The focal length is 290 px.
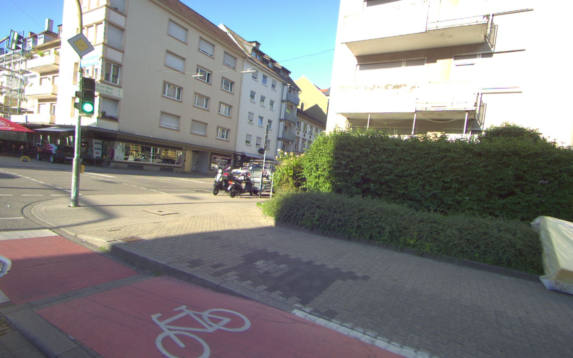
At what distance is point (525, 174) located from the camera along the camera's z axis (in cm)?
761

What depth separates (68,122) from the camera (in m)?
25.4

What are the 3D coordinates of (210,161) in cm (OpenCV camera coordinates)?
(-888, -278, 3372)

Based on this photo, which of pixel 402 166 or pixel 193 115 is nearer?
pixel 402 166

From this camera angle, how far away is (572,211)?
6.69 metres

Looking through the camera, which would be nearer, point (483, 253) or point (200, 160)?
point (483, 253)

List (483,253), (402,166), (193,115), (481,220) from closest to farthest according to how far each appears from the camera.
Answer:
(483,253) → (481,220) → (402,166) → (193,115)

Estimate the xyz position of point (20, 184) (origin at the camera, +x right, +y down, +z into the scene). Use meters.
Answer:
(-9.12, -0.07, 10.06)

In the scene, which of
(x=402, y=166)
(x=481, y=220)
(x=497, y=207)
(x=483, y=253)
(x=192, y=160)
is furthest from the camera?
(x=192, y=160)

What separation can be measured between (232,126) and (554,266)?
3453 centimetres

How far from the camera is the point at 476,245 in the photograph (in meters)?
5.48

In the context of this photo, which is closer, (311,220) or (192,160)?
(311,220)

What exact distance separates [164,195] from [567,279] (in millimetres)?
11472

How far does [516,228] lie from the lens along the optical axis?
18.3 ft

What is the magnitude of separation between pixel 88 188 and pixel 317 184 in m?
8.54

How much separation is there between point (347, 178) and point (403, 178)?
1564mm

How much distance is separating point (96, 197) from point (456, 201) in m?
10.7

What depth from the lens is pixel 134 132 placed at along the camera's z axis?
84.5ft

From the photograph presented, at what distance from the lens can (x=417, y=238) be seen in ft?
19.2

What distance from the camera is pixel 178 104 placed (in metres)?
29.2

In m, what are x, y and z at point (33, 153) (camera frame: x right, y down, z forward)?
(-22.94, -2.93, 26.54)

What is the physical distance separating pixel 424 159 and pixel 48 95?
1396 inches

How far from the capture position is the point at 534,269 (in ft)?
16.1
